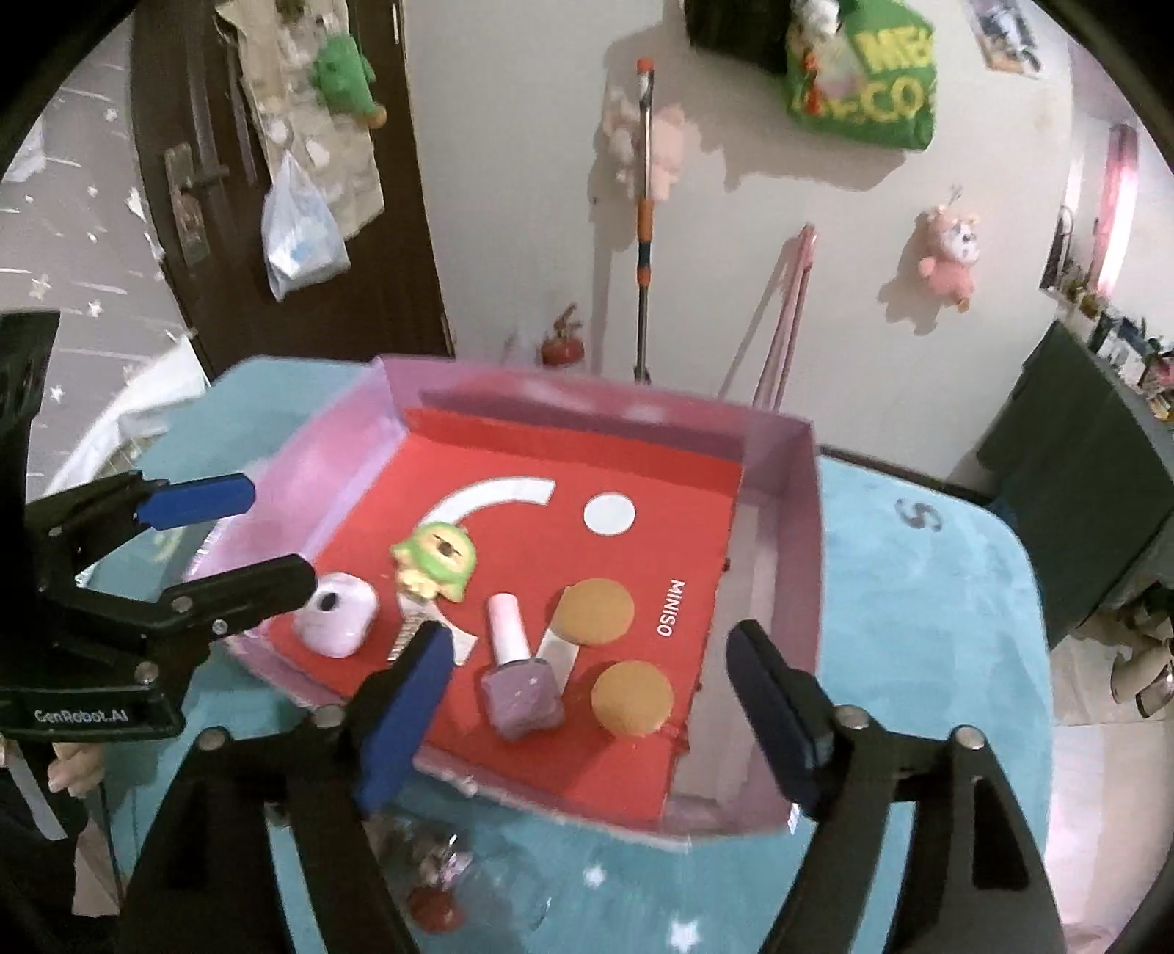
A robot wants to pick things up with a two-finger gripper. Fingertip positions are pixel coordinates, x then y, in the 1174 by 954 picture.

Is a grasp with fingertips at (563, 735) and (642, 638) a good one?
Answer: No

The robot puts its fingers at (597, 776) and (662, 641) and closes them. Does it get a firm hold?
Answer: Yes

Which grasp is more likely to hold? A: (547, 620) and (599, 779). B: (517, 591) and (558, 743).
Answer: B

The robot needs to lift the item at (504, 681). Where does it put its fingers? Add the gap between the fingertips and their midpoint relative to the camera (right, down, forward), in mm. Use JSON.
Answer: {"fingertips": [[473, 688], [563, 662]], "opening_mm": 49, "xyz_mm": [-36, 85, 217]}

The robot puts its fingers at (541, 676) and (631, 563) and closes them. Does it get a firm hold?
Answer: No

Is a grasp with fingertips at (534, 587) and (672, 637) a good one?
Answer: Yes

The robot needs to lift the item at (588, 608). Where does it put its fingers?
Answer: [[540, 623], [650, 618]]

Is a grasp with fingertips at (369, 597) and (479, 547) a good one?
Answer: No

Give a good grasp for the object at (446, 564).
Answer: [[420, 644], [471, 520]]

